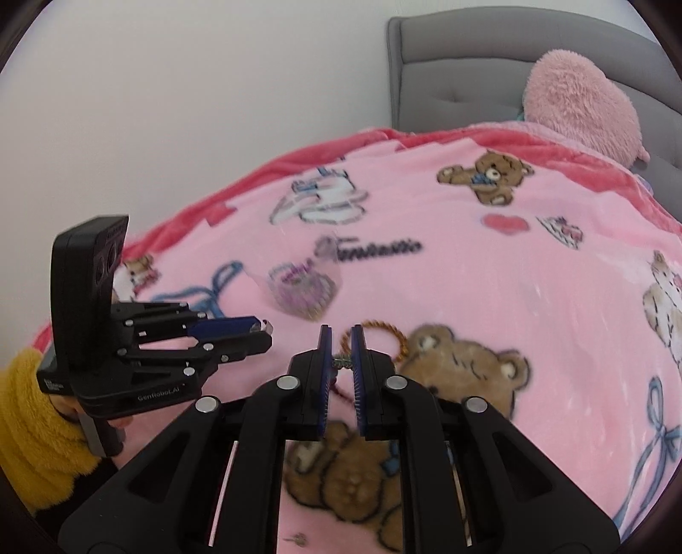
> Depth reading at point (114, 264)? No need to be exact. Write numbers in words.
thirteen centimetres
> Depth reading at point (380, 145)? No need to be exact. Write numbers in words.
seventy-three centimetres
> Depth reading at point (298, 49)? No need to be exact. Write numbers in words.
sixty-nine centimetres
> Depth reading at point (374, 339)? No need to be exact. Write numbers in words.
twenty-seven centimetres
